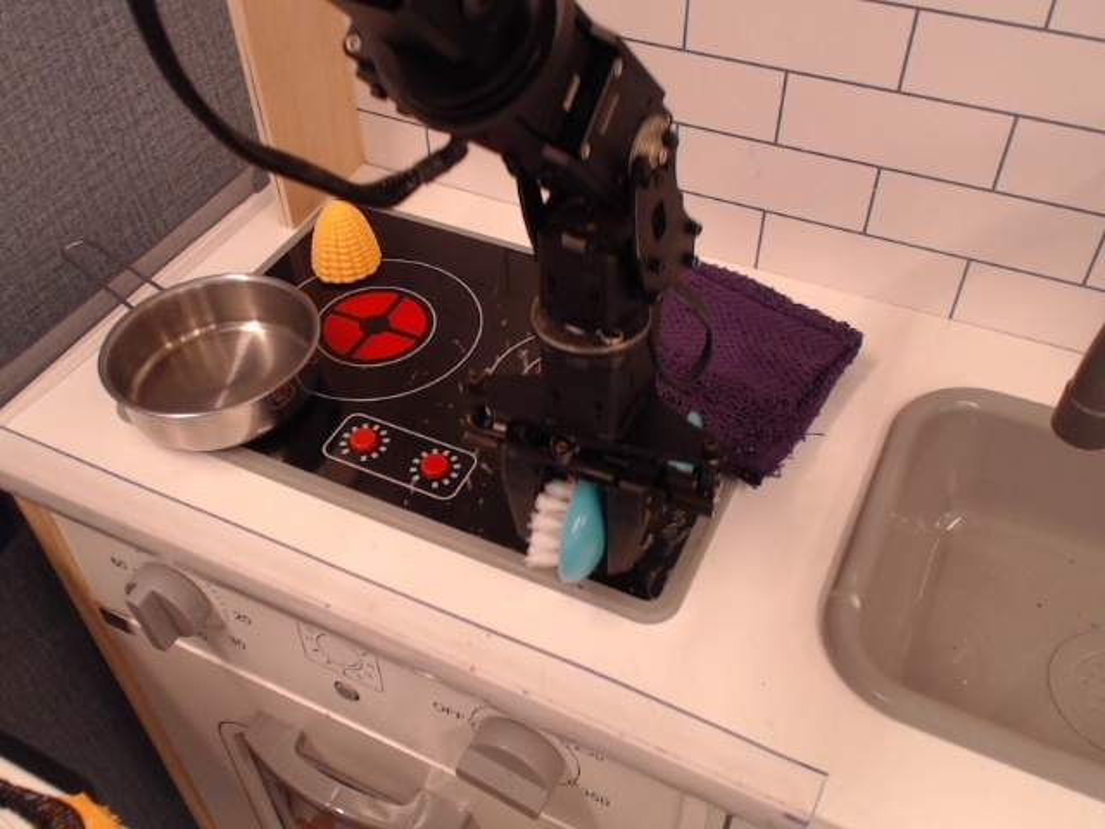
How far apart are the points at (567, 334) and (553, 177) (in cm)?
6.3
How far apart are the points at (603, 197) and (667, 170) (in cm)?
2.6
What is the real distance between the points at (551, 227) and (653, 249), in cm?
3.3
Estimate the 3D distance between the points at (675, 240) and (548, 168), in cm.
6.8
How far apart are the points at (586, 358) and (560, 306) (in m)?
0.019
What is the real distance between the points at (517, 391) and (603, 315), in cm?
6.7
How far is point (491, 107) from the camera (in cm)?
23.0
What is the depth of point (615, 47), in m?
0.265
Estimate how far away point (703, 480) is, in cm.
37.6
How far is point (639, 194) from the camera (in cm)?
30.0
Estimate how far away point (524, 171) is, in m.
0.320
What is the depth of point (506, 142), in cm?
26.8
